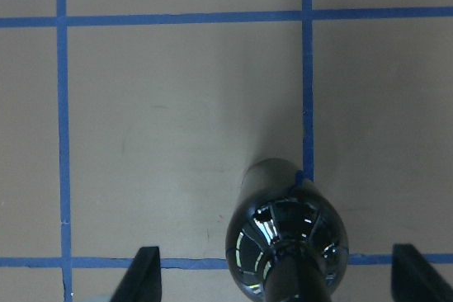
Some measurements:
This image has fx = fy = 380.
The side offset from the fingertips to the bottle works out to 1.1 cm to the right.
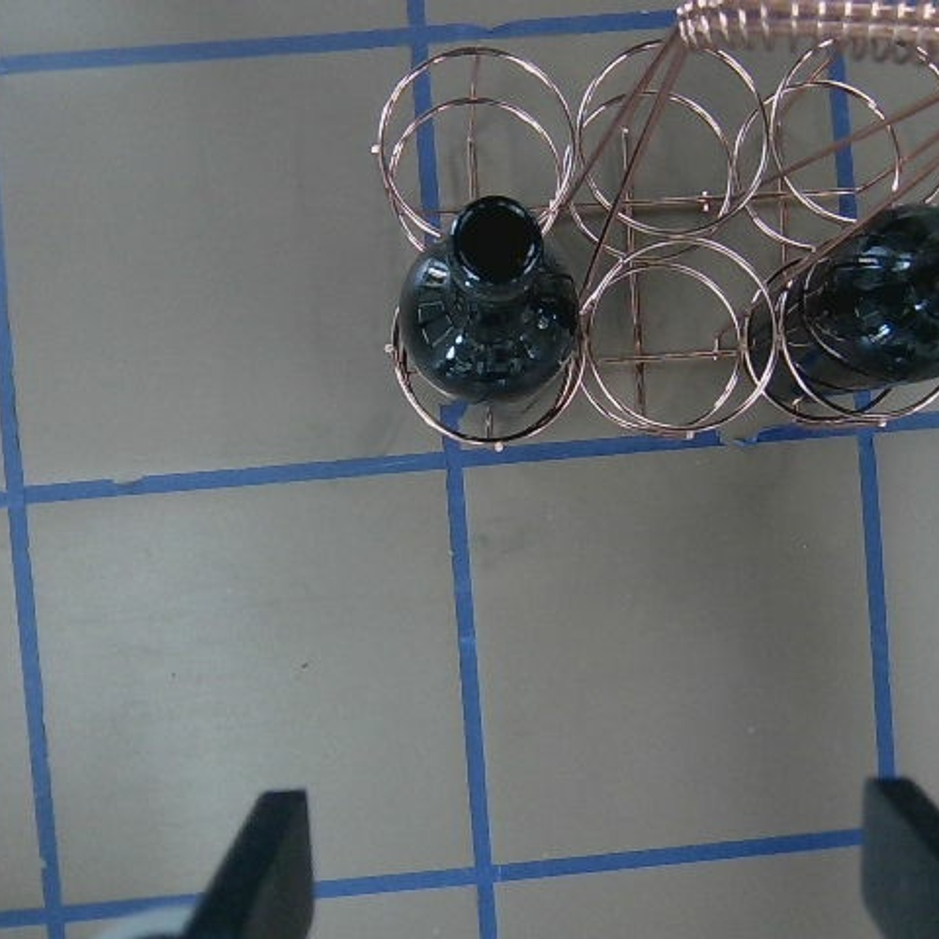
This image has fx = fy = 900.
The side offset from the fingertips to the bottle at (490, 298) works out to 1.9 cm to the left.
